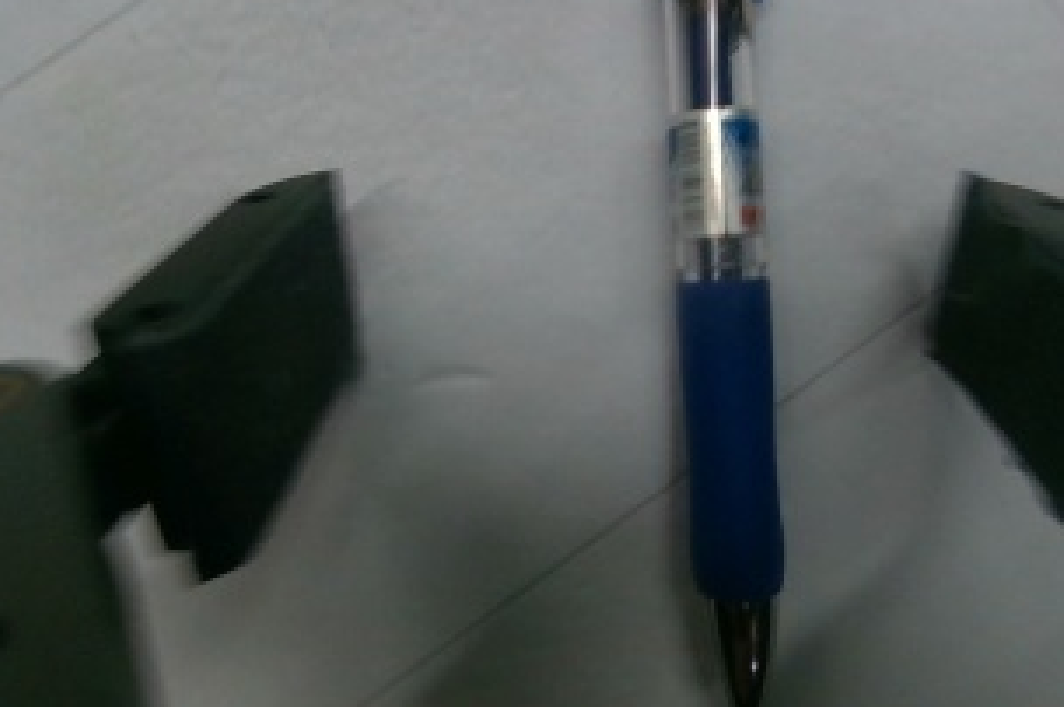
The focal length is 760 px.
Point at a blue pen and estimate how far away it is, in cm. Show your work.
Location: (736, 414)
Edges: (677, 291), (768, 288)
Span in the image = √((768 − 677)² + (291 − 288)²) = 91 px
True span ≈ 1.1 cm
Depth = focal length × true span / span in the image = 760 × 1.1 / 91 = 9.2 cm
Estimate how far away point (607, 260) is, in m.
0.10
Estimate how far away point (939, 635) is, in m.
0.10
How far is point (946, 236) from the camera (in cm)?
9.8
